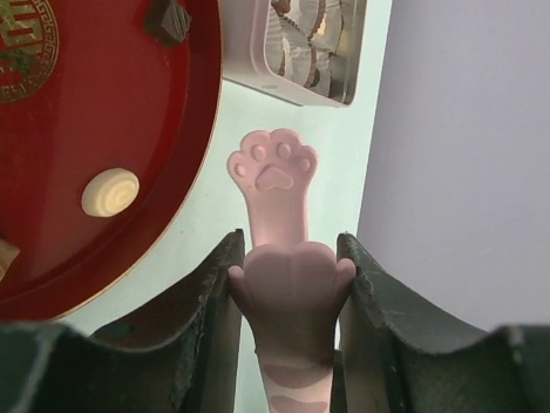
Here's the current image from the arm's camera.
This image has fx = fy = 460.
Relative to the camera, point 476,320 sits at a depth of 69.6 centimetres.
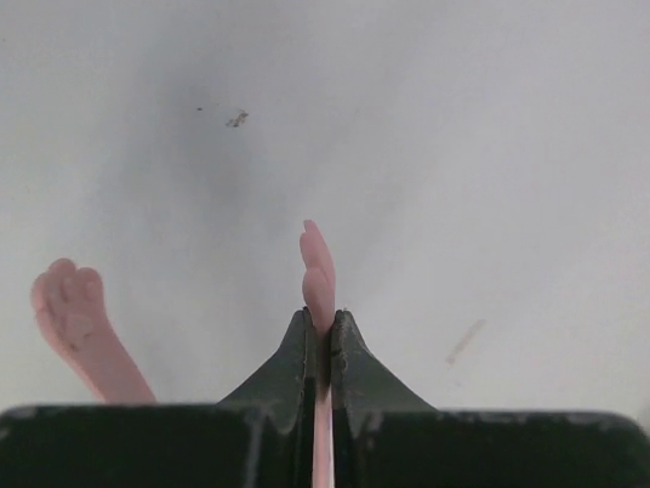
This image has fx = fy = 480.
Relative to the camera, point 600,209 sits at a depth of 21.6 centimetres.
